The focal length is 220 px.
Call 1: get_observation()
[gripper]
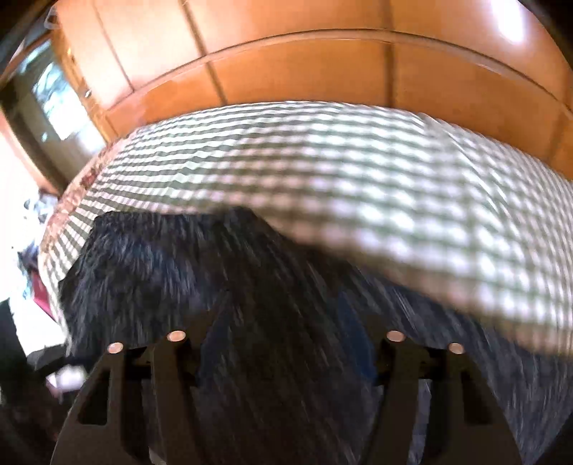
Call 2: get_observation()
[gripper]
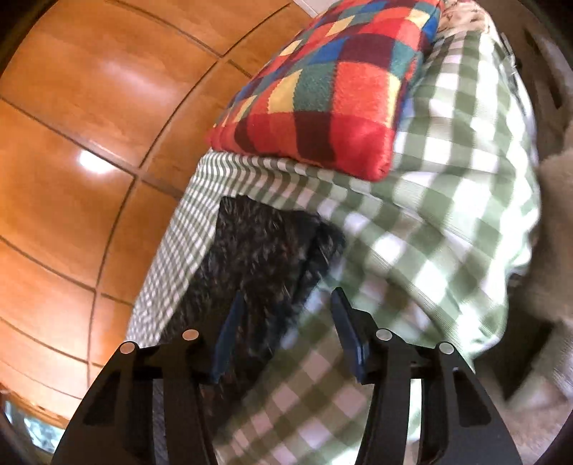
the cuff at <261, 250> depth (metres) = 0.163
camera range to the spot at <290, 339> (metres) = 0.128
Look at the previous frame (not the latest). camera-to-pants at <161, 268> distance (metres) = 0.200
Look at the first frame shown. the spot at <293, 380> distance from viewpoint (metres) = 0.120
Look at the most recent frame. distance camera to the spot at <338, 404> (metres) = 0.088
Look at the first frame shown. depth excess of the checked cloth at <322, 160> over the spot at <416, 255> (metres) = 0.084
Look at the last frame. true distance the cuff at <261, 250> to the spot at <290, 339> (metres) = 0.068
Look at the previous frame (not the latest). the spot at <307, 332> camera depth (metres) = 0.137
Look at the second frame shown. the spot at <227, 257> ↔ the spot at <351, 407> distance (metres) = 0.157
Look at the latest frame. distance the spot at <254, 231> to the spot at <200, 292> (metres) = 0.093
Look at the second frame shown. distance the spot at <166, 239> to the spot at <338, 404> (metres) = 0.543
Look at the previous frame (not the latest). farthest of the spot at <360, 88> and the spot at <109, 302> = spot at <360, 88>
